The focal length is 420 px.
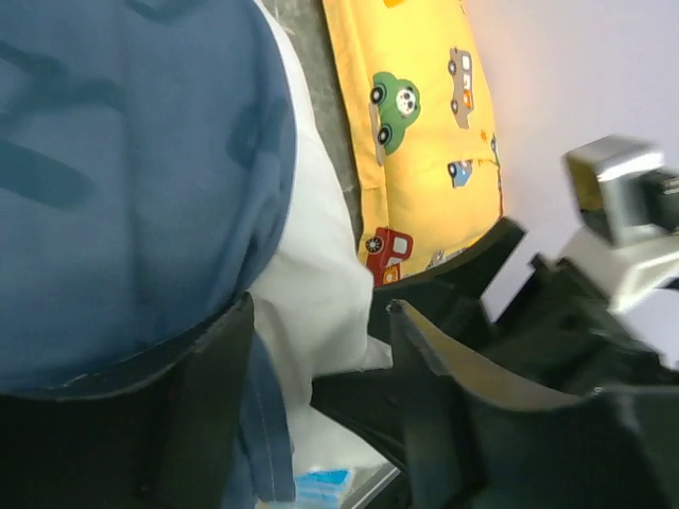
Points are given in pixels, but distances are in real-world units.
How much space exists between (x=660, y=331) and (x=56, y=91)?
0.679 metres

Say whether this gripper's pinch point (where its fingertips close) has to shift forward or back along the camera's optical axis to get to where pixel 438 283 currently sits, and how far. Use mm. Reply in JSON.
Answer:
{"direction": "forward", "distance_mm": 90}

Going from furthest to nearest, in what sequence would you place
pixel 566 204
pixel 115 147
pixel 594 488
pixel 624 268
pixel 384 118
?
pixel 566 204 > pixel 384 118 > pixel 624 268 > pixel 115 147 > pixel 594 488

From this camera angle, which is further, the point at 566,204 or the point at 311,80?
the point at 566,204

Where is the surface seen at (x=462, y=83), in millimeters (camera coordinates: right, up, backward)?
(157, 220, -521)

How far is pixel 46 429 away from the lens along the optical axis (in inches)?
1.92

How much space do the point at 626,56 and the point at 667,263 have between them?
0.479 meters

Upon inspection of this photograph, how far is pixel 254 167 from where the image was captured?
15.8cm

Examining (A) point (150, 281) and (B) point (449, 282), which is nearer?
(A) point (150, 281)

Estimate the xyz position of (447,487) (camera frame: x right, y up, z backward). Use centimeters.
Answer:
(2.0, -4.2, -7.5)

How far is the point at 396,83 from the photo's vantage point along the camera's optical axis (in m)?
0.461

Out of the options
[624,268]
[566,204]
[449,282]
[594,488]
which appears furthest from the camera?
[566,204]

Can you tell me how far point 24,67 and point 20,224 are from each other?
44 mm

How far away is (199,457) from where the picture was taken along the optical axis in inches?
3.73

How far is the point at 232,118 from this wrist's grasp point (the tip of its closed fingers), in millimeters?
78

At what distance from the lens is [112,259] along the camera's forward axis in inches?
4.56

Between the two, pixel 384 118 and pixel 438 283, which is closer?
pixel 438 283

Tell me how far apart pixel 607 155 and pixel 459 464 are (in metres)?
0.163

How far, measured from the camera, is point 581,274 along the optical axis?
0.194 metres

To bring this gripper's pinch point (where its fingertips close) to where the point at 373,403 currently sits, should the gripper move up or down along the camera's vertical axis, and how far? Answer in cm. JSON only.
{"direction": "down", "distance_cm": 4.3}

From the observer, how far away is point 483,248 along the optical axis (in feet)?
0.767

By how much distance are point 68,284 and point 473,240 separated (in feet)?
1.727

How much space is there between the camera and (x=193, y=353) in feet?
0.303

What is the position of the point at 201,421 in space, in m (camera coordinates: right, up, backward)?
(-0.032, -0.038, -0.096)

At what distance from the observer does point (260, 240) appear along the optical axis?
15.6 centimetres

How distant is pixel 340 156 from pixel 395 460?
37.7 centimetres

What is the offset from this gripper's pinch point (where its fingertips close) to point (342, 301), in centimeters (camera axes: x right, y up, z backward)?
(0.8, -0.2, -3.6)
